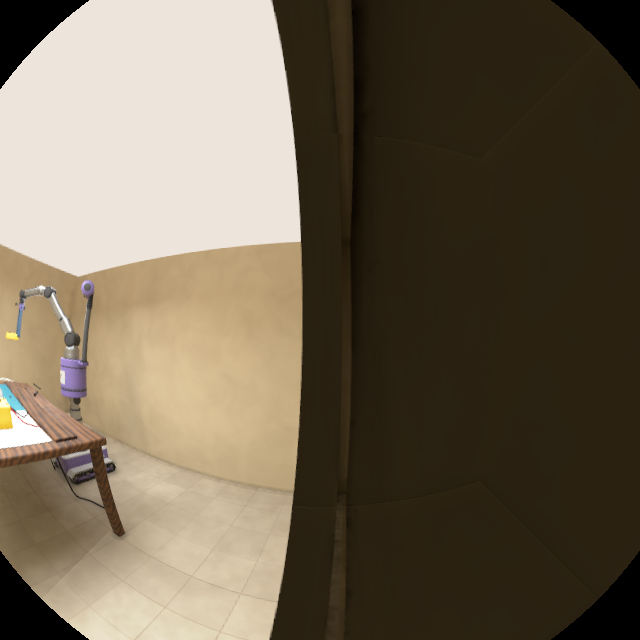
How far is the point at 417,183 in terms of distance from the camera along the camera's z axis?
0.194 meters

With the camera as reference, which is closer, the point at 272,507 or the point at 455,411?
the point at 455,411

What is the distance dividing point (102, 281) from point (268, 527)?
3746 millimetres

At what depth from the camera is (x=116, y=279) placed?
2.415 m

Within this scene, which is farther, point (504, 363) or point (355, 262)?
point (355, 262)

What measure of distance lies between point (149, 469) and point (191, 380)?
115.8cm

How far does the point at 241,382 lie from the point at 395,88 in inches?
86.00

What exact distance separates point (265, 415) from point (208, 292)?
4.324 ft

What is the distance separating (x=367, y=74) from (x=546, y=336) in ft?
2.101

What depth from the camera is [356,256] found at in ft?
4.068

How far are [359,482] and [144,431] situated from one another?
2.655 m

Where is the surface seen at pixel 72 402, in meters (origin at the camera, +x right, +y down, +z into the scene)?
(-2.272, 0.757, 1.226)

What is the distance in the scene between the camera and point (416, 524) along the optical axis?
15.2 cm

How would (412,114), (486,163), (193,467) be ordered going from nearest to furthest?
(486,163) → (412,114) → (193,467)

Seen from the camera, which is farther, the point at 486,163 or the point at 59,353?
the point at 59,353

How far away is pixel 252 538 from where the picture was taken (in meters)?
1.089

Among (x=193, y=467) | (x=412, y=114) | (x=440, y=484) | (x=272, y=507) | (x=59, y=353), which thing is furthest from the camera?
(x=59, y=353)

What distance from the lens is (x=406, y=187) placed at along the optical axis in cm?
23.2

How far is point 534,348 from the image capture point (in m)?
0.065

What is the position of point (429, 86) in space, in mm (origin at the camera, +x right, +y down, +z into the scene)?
(88, -188, 110)

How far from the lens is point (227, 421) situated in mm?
1977

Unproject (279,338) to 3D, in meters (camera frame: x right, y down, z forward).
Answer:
(-0.355, 0.162, 2.060)

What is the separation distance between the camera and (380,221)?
1.406ft
